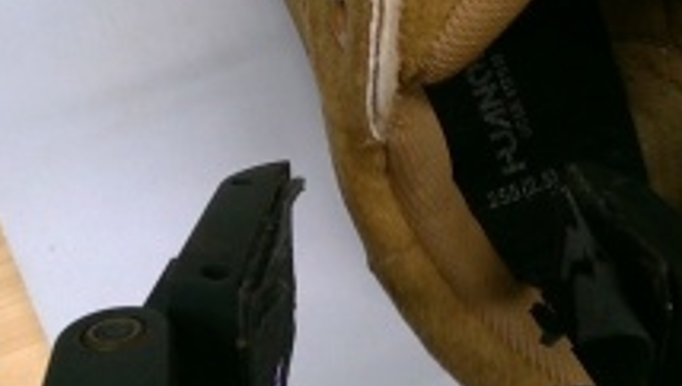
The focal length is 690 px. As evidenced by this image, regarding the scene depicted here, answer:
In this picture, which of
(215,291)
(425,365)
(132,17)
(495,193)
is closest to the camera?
(215,291)

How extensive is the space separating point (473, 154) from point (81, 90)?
0.135 meters

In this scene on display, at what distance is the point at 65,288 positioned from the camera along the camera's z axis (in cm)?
25.1

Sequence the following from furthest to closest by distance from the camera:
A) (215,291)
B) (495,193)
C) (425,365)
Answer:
(425,365) → (495,193) → (215,291)

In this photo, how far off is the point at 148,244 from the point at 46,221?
1.42 inches

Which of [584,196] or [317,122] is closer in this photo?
[584,196]

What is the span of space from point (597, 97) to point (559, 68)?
13mm

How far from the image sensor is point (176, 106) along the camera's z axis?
240 millimetres

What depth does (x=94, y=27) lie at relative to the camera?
0.773 ft

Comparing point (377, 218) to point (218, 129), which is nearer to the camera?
point (377, 218)

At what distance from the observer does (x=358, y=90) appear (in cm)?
9.2

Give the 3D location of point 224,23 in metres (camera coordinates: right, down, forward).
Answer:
(-0.039, -0.057, 0.235)

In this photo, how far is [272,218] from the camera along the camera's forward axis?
92mm

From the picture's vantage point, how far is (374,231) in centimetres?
10.6

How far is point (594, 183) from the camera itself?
100 millimetres

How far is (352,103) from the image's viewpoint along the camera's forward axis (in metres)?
0.094

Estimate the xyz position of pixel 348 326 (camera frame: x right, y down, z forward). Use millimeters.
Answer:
(3, 49, 254)

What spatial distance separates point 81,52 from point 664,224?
20.5 cm

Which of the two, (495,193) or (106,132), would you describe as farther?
(106,132)

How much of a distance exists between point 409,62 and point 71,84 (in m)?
0.181

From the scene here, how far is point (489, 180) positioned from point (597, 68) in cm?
4.3

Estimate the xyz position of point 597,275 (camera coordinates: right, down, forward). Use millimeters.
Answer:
(35, 11, 92)

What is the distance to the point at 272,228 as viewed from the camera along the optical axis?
0.298 feet
